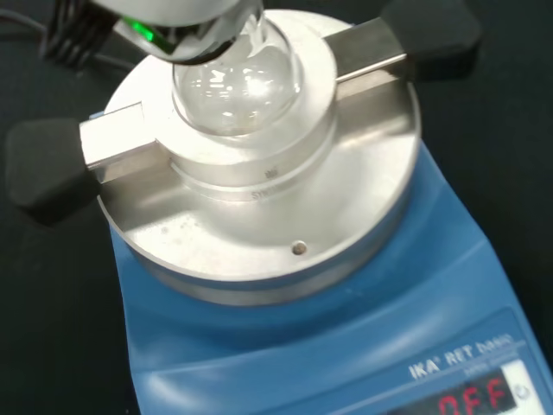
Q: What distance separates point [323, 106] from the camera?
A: 20.2 cm
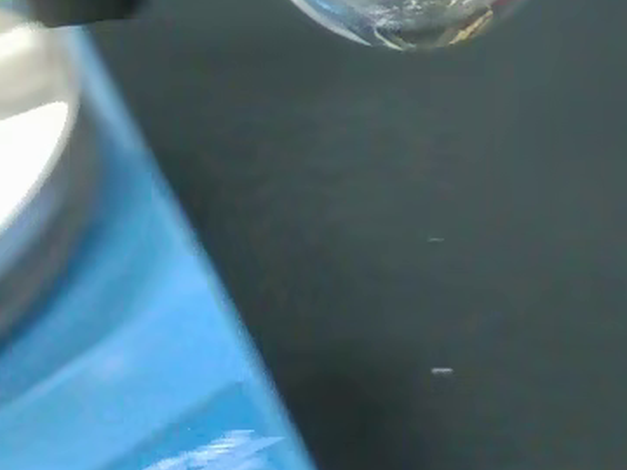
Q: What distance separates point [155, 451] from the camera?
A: 24.9 cm
